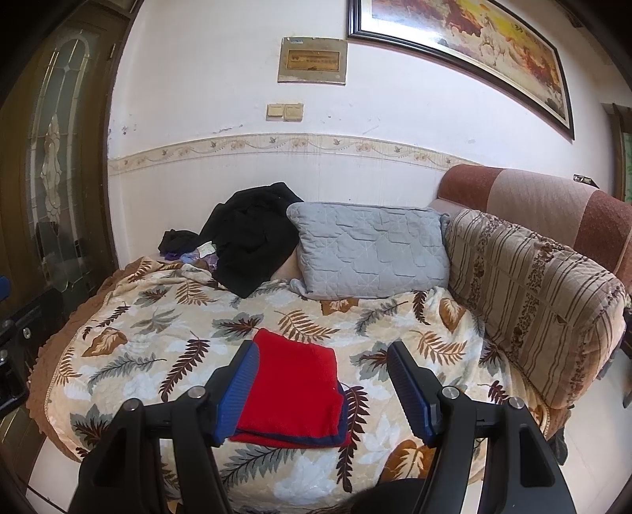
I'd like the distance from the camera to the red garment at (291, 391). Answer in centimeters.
around 38.7 centimeters
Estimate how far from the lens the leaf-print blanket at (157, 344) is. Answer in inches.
around 19.3 inches
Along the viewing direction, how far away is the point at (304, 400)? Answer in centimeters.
around 37.1 centimeters
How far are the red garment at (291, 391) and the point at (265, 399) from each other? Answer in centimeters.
around 4.7 centimeters
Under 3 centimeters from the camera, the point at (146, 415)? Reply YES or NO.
NO
